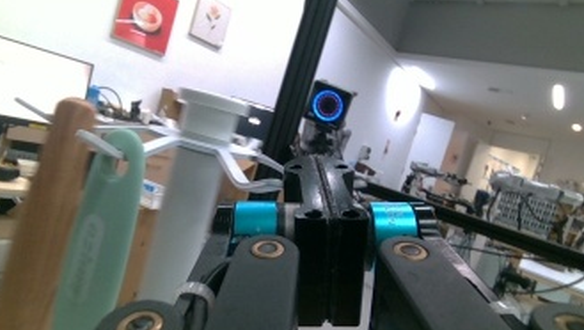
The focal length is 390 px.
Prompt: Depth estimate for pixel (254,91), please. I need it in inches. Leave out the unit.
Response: 155.5

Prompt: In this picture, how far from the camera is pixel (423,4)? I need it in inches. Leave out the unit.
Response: 224.7

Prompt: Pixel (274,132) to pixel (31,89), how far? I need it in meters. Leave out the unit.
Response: 0.990

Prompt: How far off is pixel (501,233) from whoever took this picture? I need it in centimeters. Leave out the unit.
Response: 95.3

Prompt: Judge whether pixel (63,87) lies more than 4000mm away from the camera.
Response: No

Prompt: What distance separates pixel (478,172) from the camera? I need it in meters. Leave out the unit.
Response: 5.508

